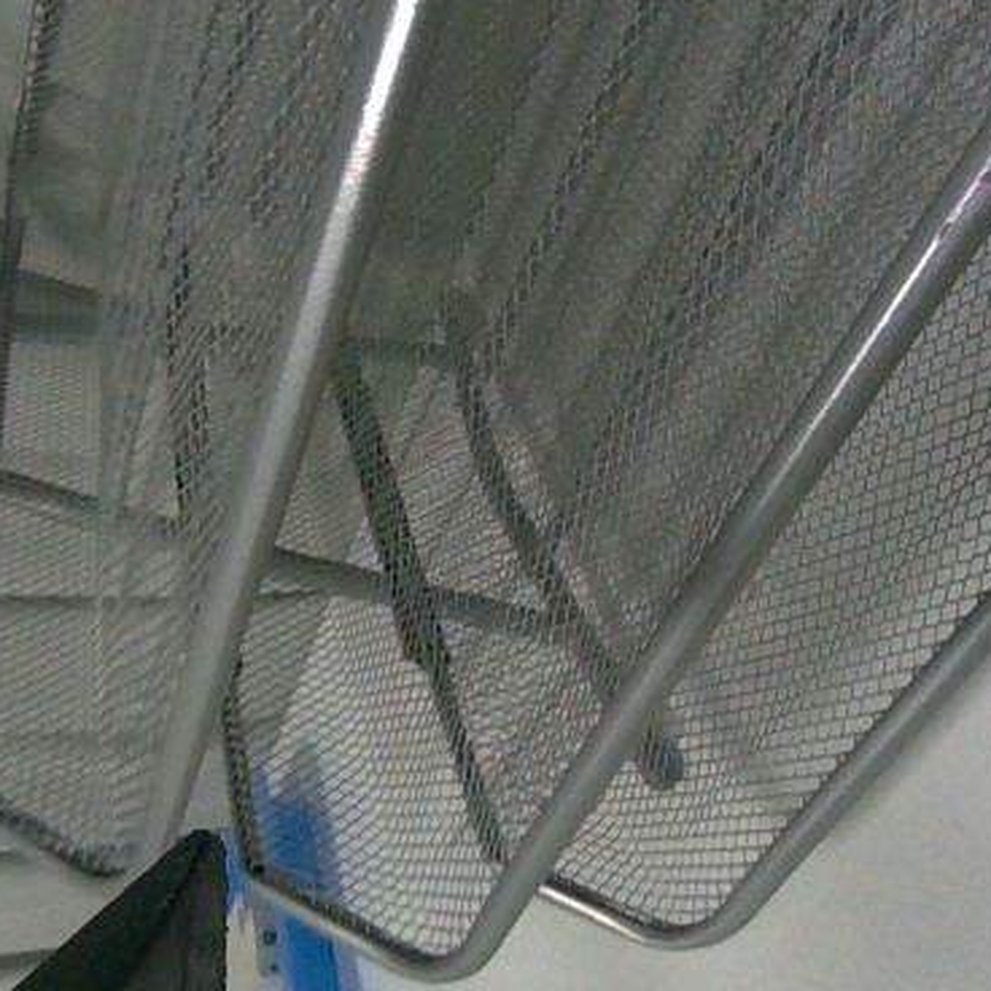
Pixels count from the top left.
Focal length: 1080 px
Question: How much space is there between your fingertips and the rack at (749,558)? Tell me briefly.
Answer: Right now, the rack at (749,558) is 5.5 cm from the gripper tips.

